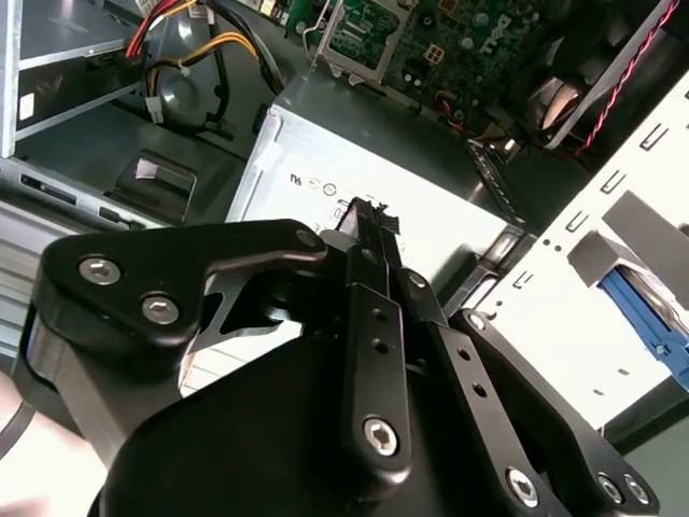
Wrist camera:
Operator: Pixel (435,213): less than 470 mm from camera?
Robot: Yep.
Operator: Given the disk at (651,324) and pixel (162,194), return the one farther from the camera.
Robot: The disk at (651,324).
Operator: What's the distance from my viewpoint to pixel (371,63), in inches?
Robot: 11.5 in.
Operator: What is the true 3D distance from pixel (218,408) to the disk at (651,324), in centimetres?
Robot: 34.5 cm.
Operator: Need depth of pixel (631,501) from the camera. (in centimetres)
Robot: 7.7 cm.
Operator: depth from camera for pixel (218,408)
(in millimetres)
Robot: 65 mm.
